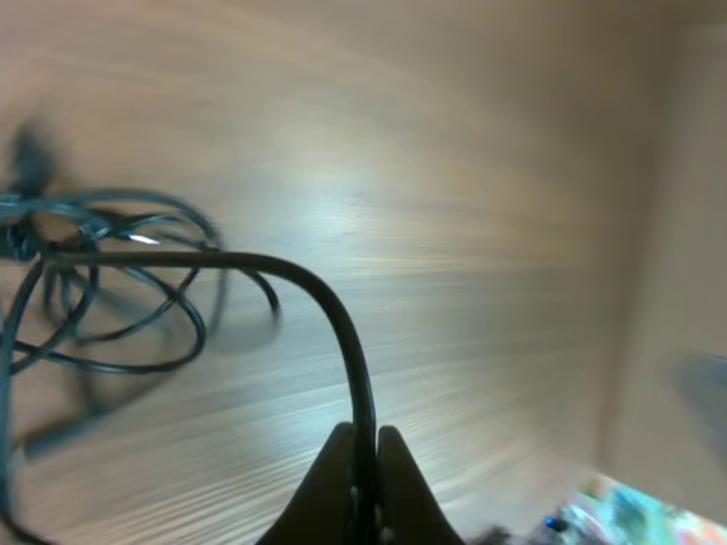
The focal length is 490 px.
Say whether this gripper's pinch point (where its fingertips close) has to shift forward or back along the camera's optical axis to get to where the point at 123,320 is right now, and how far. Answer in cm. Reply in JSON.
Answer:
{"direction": "forward", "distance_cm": 14.6}

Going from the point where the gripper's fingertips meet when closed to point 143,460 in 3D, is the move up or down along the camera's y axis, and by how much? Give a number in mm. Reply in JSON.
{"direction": "down", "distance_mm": 67}

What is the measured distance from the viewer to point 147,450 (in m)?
0.26

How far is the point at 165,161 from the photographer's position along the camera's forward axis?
0.24 meters

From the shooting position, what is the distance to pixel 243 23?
9.87 inches

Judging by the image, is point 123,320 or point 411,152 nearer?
point 123,320

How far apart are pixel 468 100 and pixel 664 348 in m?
0.64

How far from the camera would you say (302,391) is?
0.33 metres

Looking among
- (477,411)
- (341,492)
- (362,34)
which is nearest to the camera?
(341,492)

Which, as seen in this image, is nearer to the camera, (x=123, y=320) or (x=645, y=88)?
(x=123, y=320)

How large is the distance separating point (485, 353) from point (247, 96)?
0.34 m

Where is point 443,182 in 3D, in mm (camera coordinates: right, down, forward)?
(63, -72, 390)

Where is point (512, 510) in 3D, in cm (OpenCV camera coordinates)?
(19.5, 31.1, 63.4)

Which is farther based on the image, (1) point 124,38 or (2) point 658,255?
(2) point 658,255

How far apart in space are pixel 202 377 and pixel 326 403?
103 mm

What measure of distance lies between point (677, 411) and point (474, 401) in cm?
50.4

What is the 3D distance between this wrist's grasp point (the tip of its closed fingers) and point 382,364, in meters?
0.29

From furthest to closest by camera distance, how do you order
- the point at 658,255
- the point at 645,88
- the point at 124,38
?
the point at 658,255 → the point at 645,88 → the point at 124,38

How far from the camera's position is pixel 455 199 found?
15.98 inches

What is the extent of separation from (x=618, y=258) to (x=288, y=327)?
58.3cm

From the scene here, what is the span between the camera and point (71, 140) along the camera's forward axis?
8.28 inches

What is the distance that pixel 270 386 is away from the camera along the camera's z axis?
312mm

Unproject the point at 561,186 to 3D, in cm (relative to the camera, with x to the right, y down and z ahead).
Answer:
(21.7, -9.4, 53.6)

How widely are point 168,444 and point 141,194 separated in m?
0.14

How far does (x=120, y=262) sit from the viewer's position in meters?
0.23

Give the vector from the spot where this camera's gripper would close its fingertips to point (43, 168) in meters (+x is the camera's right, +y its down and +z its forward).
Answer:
(-0.134, -0.077, 0.110)

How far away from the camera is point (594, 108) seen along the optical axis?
1.811 feet
